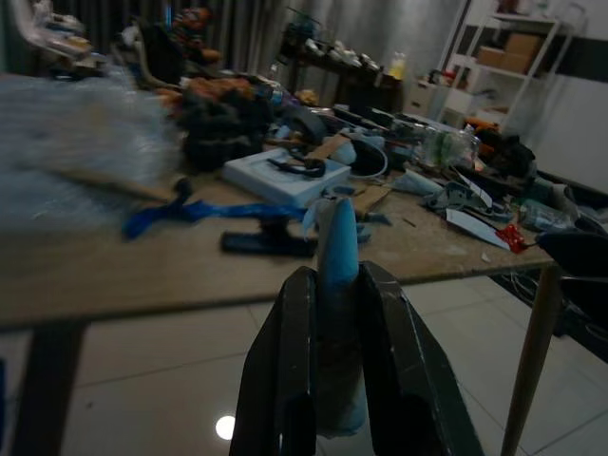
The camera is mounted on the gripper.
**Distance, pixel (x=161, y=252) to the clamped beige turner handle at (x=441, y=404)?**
I'd need a view that shows the clamped beige turner handle, and this one doesn't.

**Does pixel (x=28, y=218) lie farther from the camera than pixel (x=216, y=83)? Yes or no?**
No

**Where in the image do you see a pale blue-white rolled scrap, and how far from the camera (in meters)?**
(x=337, y=246), 0.104 m

